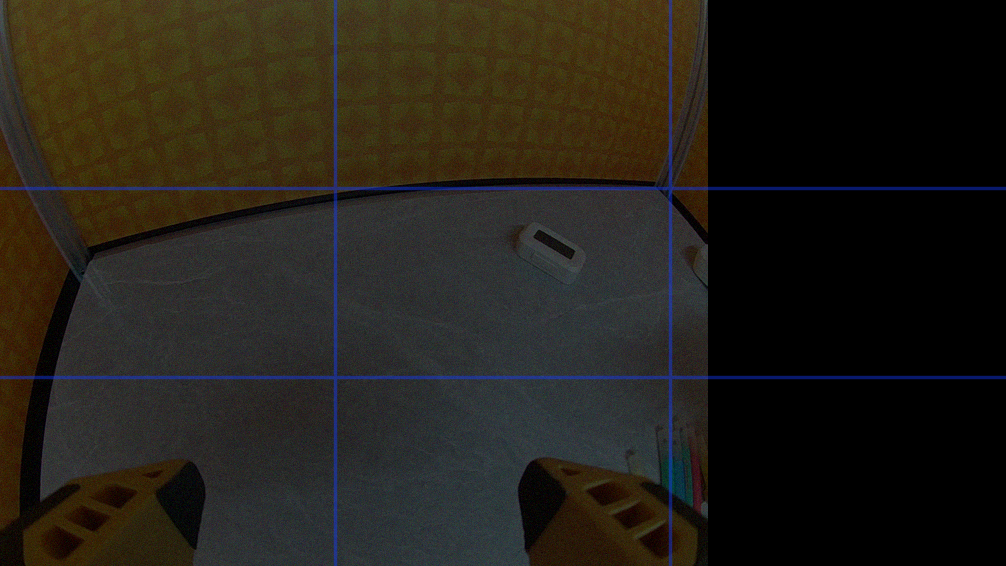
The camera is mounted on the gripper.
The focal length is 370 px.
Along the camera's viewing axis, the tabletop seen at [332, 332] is 37 cm out.
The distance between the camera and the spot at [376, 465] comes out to 28 cm.
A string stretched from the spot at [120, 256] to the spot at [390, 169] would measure 42 cm.
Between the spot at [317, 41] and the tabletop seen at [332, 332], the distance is 34 cm.
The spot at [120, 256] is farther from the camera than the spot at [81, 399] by 15 cm.
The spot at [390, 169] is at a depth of 52 cm.
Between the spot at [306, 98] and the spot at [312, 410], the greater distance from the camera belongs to the spot at [306, 98].
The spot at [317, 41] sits 36 cm from the camera.
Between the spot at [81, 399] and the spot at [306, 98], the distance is 45 cm.
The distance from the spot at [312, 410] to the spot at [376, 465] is 7 cm.
